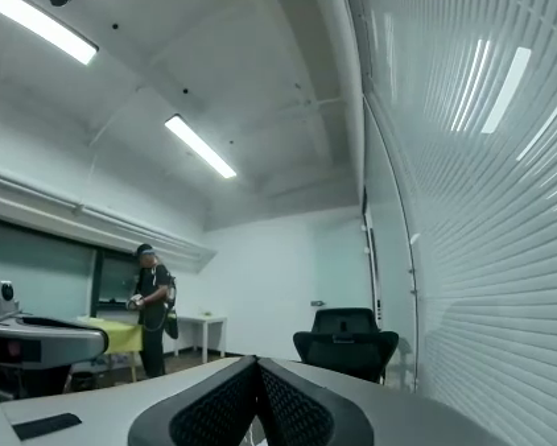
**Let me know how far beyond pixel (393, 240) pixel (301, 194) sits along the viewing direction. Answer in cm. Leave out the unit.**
241

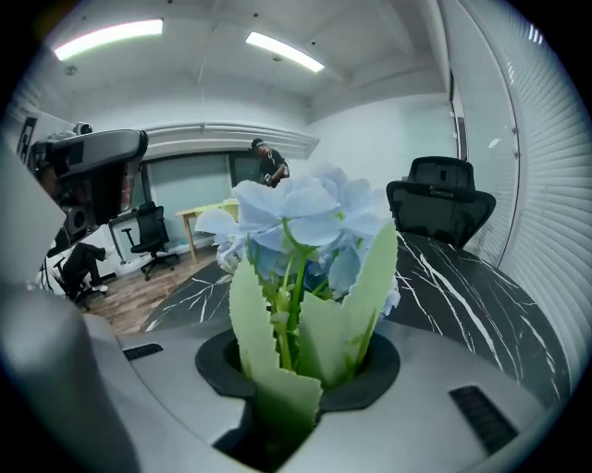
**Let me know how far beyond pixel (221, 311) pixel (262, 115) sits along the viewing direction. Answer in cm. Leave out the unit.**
206

